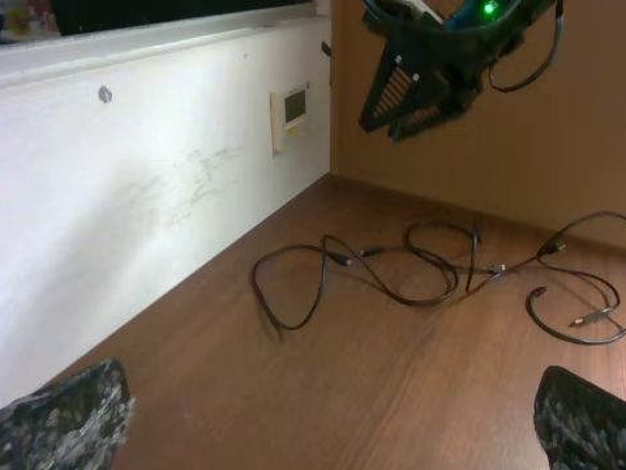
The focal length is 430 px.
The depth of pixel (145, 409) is 546 millimeters.
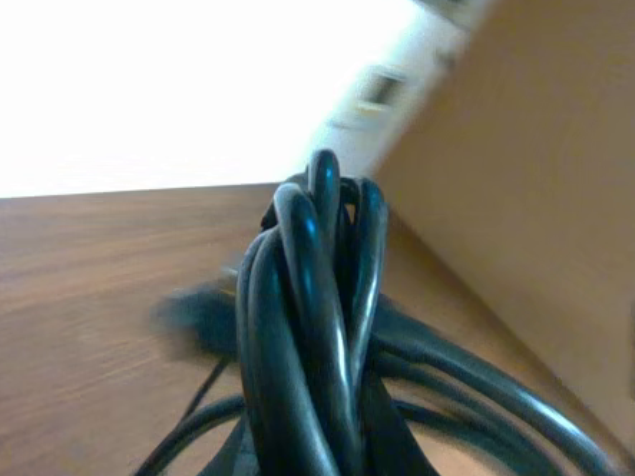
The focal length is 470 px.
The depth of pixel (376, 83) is 807 millimeters.
